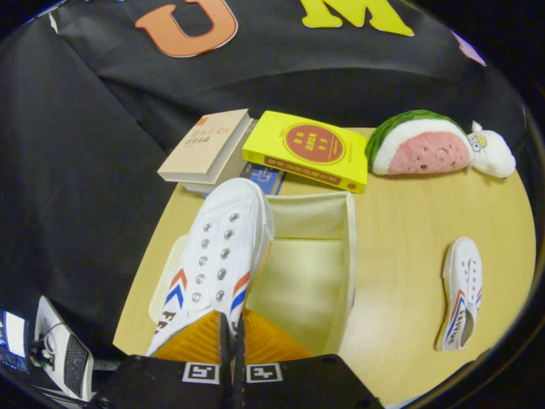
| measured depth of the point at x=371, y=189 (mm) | 429 |
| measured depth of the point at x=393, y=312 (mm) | 259 |
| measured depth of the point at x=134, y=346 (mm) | 282 |
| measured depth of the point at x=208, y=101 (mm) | 598 |
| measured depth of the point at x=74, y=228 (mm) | 501 |
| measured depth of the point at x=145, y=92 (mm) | 560 |
